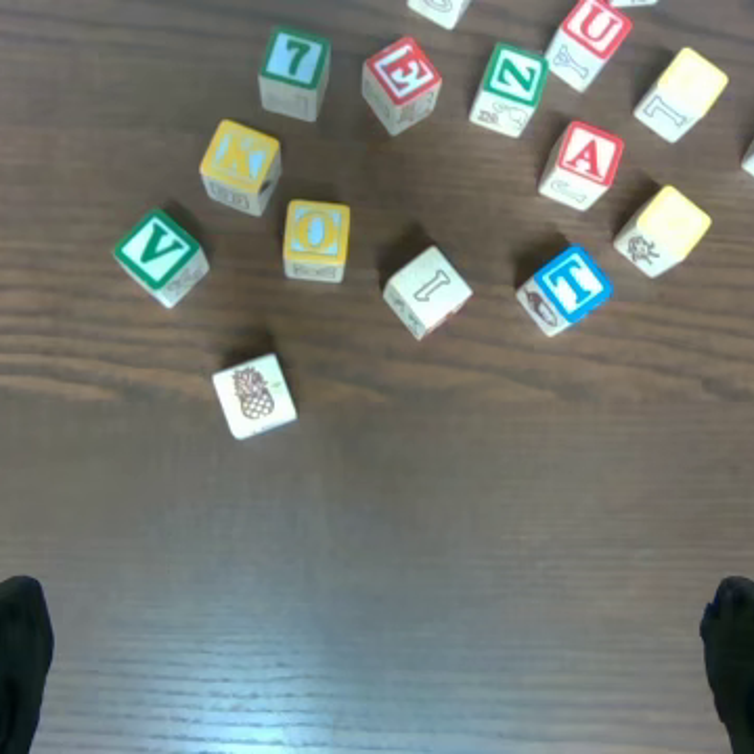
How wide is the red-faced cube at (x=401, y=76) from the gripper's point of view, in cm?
3.8 centimeters
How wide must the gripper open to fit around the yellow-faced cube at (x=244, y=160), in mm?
35 millimeters
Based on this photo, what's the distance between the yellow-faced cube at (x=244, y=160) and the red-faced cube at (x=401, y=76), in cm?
9.1 centimeters
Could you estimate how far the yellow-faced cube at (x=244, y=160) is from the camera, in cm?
32.7 centimeters
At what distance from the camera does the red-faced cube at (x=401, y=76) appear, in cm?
34.2 centimeters
